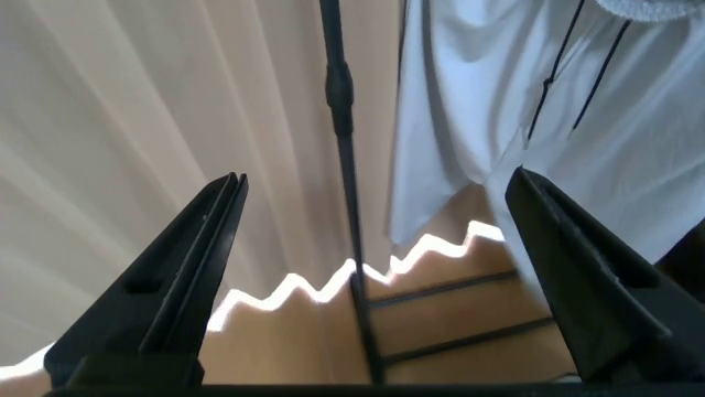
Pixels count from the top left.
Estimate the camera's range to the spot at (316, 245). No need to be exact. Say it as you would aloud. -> one thousand eighteen millimetres
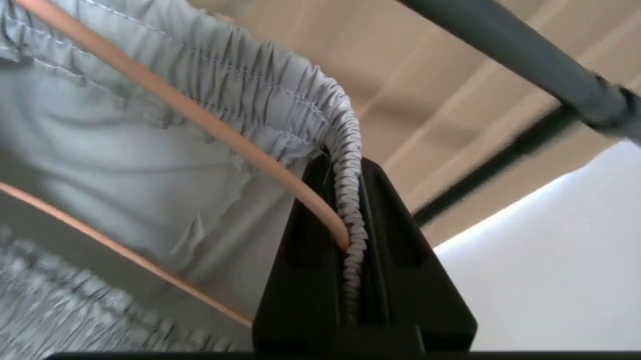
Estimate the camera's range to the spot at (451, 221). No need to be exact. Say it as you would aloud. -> one thousand sixty-eight millimetres
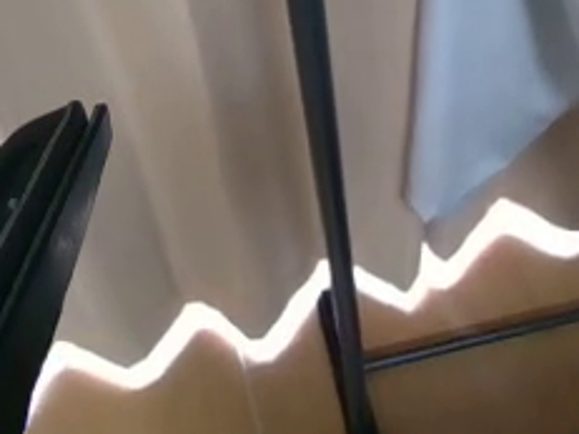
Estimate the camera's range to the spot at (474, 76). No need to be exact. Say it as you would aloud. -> seven hundred forty-three millimetres
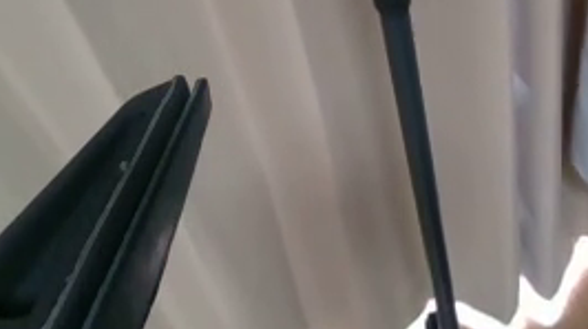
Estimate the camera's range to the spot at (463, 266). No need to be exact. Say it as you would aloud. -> one thousand seventy-six millimetres
